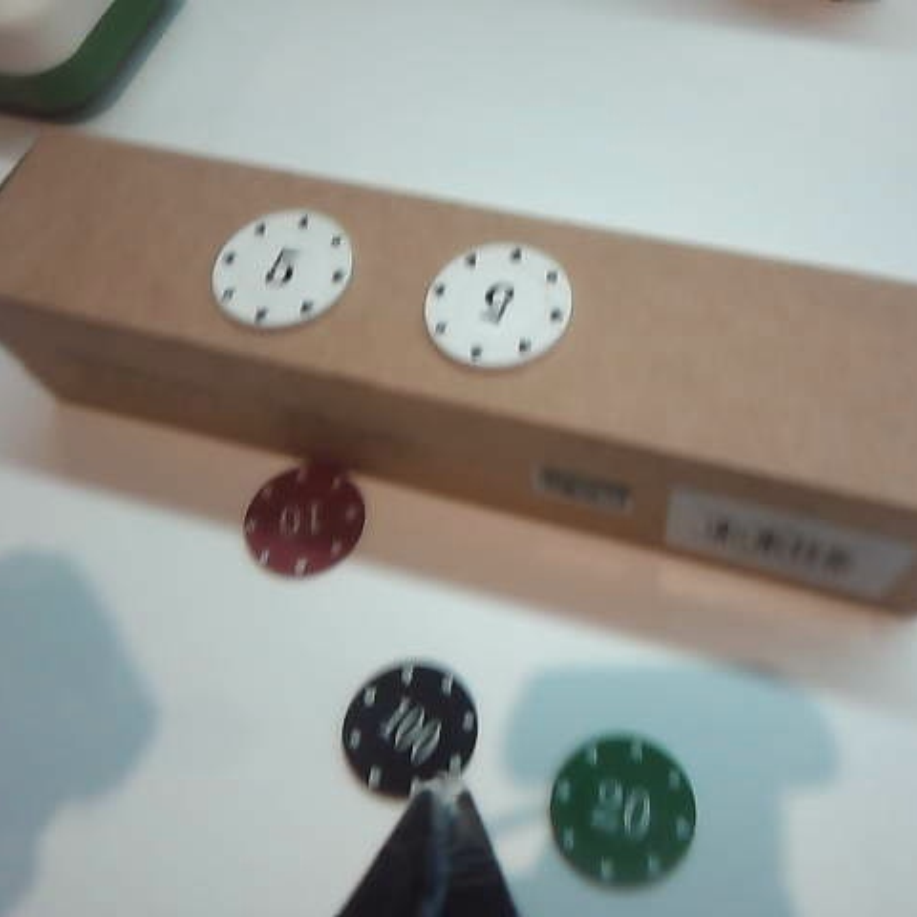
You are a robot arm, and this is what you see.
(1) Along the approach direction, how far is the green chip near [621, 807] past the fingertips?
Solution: 8.8 centimeters more.
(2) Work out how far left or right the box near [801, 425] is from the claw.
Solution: 7.1 centimeters to the right, approximately.
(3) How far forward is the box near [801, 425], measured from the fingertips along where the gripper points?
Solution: Close to 11.6 centimeters.
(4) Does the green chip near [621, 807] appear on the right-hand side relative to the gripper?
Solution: Yes.
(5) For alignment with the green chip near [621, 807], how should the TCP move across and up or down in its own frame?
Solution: Move the gripper 3.3 centimeters to the right and 12.0 centimeters down.
